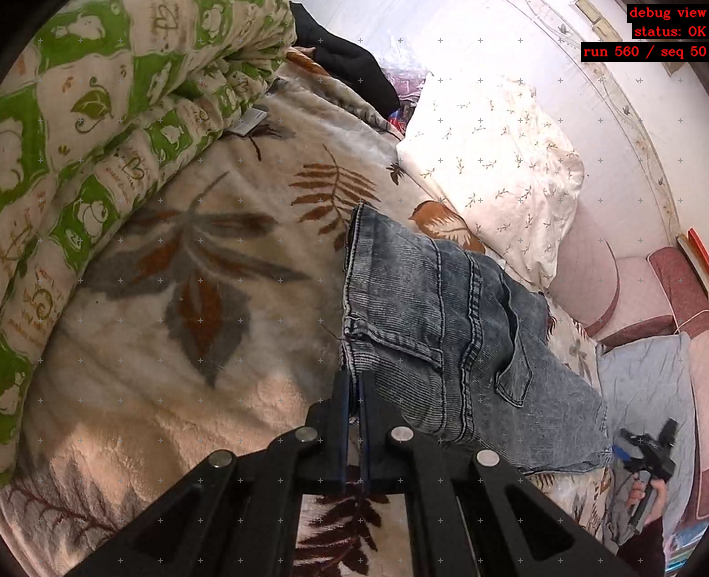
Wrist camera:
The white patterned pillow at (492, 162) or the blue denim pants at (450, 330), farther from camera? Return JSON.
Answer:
{"estimate": "white patterned pillow"}
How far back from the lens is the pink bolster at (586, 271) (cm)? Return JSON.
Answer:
{"estimate_cm": 51.1}
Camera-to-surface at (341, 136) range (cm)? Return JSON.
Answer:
{"estimate_cm": 33.7}
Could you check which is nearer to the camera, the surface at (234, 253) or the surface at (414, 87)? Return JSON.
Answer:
{"estimate": "surface at (234, 253)"}
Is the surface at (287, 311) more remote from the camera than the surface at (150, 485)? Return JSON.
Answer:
{"estimate": true}
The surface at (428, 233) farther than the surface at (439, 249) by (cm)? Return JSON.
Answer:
{"estimate_cm": 10.9}
